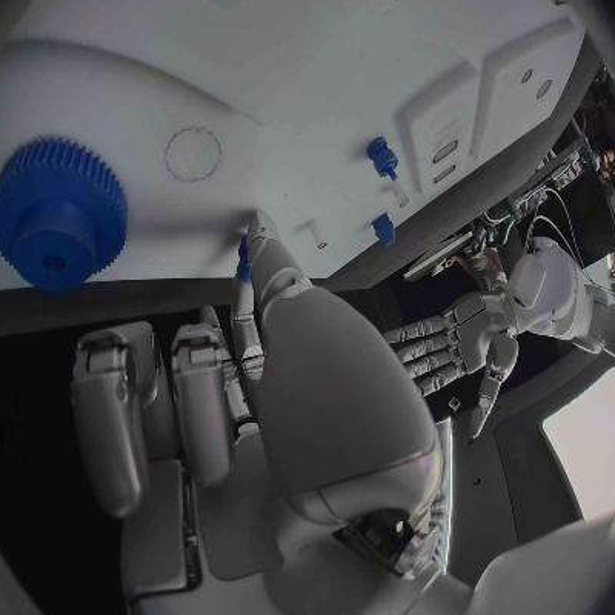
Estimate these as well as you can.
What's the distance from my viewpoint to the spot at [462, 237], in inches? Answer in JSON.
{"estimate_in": 57.9}

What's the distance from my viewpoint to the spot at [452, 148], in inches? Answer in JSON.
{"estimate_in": 4.8}

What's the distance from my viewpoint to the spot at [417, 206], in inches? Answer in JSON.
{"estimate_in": 8.7}

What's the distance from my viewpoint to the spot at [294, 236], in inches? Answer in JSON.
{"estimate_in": 6.6}

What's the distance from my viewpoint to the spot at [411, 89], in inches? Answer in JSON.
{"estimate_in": 3.1}

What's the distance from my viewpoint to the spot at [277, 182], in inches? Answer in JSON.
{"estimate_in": 4.2}

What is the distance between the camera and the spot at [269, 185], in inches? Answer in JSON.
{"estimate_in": 4.2}

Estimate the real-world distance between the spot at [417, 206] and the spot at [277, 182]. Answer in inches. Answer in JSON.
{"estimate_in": 7.6}

